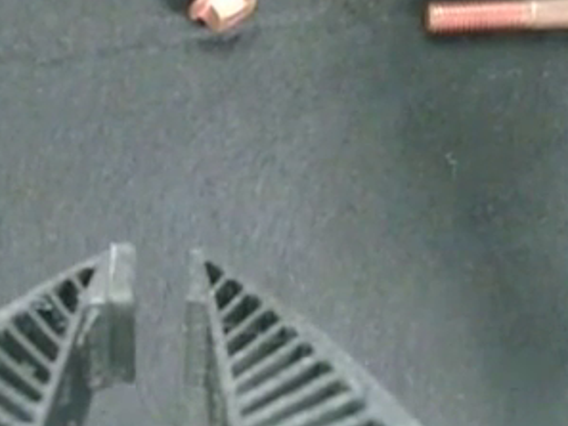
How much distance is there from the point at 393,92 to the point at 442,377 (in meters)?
0.083

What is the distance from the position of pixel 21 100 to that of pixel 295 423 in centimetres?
17.6

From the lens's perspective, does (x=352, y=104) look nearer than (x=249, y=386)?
No

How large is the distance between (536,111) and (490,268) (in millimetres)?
47

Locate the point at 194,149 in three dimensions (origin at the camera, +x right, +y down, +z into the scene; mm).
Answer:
(-26, -18, 251)

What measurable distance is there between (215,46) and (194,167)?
3.6cm

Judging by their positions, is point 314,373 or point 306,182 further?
point 306,182

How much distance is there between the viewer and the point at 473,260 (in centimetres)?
25.6

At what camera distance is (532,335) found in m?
0.257

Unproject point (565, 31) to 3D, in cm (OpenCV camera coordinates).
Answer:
(8.0, -5.2, 25.7)

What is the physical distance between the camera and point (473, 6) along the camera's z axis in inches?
9.82

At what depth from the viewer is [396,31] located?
254 mm

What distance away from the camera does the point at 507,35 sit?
25.6 cm

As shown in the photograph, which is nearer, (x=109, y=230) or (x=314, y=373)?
(x=314, y=373)

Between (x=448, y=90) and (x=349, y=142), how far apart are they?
32mm

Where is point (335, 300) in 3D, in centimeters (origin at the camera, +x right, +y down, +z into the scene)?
(1.5, 2.5, 25.4)

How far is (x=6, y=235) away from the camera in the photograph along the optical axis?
9.76 inches

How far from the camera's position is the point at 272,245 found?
0.253m

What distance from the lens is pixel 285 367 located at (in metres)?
0.111

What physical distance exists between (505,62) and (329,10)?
0.053 metres

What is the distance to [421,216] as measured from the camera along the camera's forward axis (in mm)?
255
